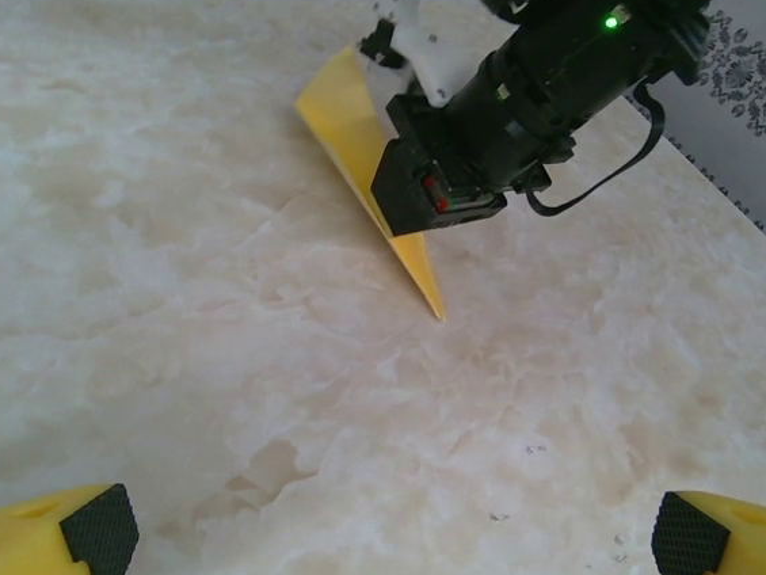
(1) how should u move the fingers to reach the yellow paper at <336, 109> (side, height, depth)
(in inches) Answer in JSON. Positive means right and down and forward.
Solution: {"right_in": -1.6, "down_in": -1.6, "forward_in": 13.5}
